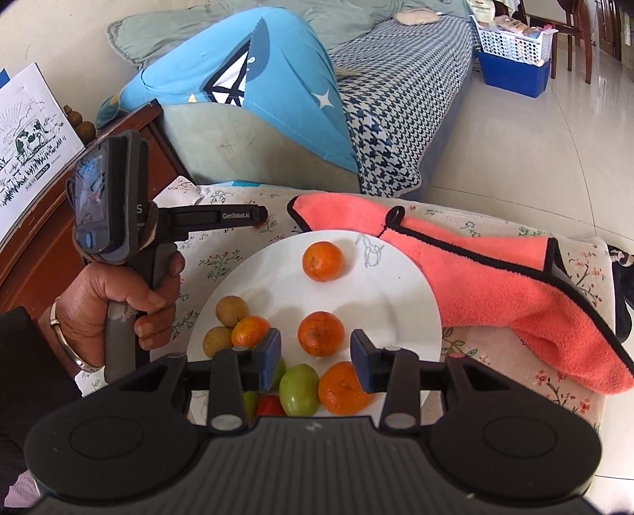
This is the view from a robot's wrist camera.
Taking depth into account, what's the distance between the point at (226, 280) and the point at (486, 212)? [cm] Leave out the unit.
67
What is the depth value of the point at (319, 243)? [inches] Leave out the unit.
9
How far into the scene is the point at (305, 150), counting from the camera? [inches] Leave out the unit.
13
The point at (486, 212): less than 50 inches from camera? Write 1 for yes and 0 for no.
1
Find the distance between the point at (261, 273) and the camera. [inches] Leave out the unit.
11
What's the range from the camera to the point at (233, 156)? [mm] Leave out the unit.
402
